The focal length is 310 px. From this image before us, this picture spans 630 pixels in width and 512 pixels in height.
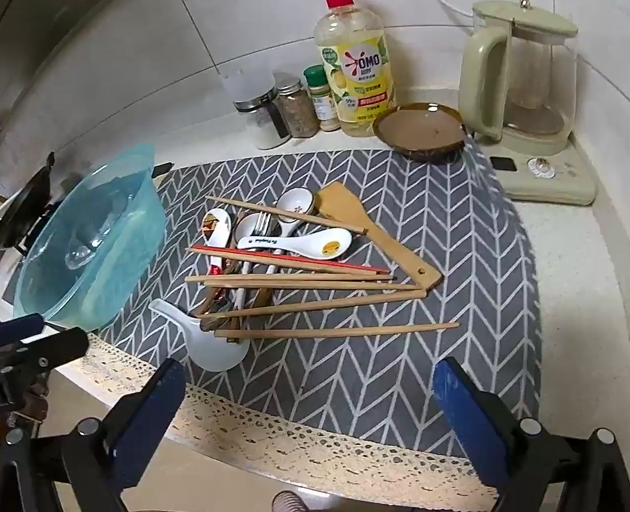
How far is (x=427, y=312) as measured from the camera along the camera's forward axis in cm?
27.0

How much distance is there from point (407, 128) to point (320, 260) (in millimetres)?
255

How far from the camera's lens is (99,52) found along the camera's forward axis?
44.0 cm

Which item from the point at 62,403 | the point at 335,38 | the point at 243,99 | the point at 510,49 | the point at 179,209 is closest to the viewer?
the point at 510,49

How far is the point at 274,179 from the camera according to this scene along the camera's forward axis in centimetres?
45.0

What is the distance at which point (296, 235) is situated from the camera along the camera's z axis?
371 millimetres

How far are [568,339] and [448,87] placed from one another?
42.1cm

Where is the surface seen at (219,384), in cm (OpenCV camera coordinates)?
(-9.6, 12.9, 28.0)

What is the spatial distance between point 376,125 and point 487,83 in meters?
0.177

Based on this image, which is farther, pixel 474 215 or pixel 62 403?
pixel 62 403

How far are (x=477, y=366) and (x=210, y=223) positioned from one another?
0.368 metres

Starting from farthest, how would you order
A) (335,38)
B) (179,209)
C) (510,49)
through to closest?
1. (179,209)
2. (335,38)
3. (510,49)

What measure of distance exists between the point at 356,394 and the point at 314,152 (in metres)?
0.352

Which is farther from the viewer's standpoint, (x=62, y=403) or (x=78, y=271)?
(x=62, y=403)

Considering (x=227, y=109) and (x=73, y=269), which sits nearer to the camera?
(x=73, y=269)

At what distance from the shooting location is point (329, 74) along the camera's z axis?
1.279ft

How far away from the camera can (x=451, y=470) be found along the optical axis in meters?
0.179

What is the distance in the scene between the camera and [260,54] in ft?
1.480

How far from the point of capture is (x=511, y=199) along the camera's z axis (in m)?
0.314

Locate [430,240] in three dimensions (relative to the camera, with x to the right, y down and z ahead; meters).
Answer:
(0.123, -0.018, 0.313)

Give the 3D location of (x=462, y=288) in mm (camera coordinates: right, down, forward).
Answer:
(143, 30, 272)

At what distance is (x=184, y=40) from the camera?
43.4cm

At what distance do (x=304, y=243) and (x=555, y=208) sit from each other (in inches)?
12.42
